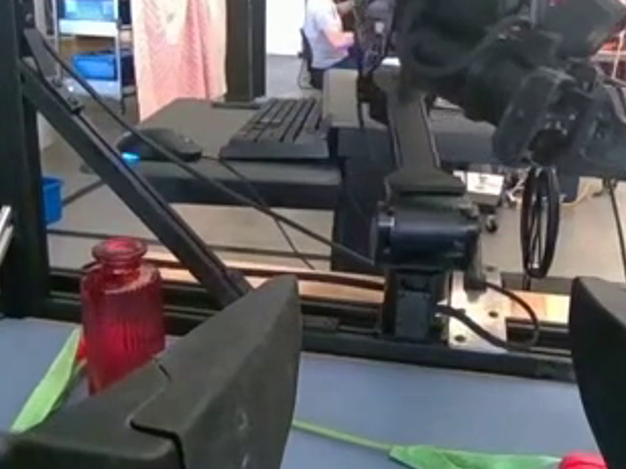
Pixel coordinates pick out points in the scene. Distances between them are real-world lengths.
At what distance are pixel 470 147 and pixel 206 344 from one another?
79.4 centimetres

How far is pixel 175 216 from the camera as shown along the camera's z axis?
0.590 m

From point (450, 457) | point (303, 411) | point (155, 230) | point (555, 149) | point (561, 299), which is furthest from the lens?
point (561, 299)

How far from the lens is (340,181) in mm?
913

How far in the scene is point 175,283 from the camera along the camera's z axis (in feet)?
2.154

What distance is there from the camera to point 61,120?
573 mm

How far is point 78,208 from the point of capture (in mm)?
3429

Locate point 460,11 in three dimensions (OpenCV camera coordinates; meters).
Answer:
(0.099, -0.150, 0.426)

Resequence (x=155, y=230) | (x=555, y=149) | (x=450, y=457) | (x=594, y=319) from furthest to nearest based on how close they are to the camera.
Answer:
(x=155, y=230) > (x=450, y=457) > (x=555, y=149) > (x=594, y=319)

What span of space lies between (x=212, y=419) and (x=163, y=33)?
12.924ft

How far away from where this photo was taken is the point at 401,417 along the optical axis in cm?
50.5

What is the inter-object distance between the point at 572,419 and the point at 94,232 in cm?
288.7

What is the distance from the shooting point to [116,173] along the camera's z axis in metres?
0.578

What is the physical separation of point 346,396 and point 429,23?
0.293 metres

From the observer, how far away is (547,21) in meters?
0.406

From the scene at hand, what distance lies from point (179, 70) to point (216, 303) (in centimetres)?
349.6

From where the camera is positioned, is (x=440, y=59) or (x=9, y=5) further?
(x=9, y=5)

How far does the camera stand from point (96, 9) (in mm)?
4866

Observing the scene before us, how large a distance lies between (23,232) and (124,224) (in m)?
2.668

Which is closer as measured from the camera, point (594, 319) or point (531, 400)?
point (594, 319)

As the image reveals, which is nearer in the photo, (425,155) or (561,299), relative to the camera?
(425,155)

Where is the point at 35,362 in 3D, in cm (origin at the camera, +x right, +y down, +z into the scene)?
(-22.7, 10.5, 57.2)

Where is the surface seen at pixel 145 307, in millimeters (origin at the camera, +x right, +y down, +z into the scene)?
(-110, 48, 456)
